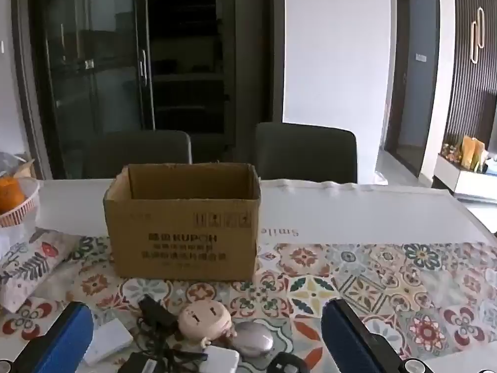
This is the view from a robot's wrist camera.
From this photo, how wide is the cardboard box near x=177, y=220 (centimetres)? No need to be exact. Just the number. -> 23
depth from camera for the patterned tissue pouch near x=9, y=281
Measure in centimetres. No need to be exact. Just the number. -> 42
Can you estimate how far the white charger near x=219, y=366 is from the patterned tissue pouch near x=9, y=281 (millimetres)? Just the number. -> 357
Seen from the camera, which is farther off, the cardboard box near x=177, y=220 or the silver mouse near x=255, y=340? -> cardboard box
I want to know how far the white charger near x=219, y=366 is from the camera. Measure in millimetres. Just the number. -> 333
